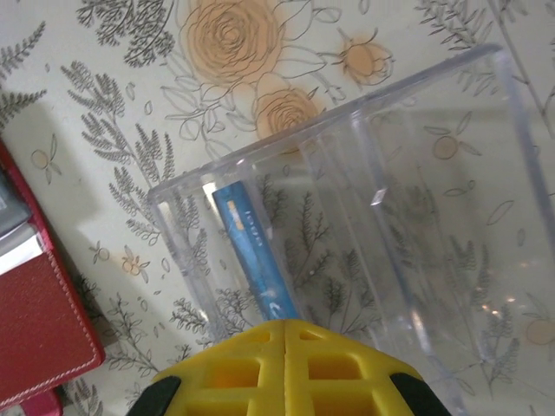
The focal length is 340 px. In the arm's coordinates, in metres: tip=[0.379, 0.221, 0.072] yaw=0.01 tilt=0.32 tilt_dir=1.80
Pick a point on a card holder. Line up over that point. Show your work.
Card holder: at (39, 333)
Where the gripper would land: (291, 270)
Gap right in the picture ≈ -0.117 m
Gap up in the picture ≈ -0.029 m
Picture right, in the arm's axes = (cos(yaw), sin(yaw)) = (cos(0.01), sin(0.01)) = (1.000, 0.010)
Picture up, in the arm's axes = (-sin(yaw), cos(yaw)) = (-0.010, 1.000)
Move = gap right × picture right + gap up × picture up = -0.117 × (1.000, 0.010) + (-0.029) × (-0.010, 1.000) = (-0.117, -0.030) m
New position = tip + move = (0.379, 0.221) + (-0.117, -0.030) = (0.262, 0.191) m
Distance to move = √((-0.117)² + (-0.030)²) = 0.121 m
Lined up before moving (within 0.02 m)? 0.121 ≥ 0.02, so no
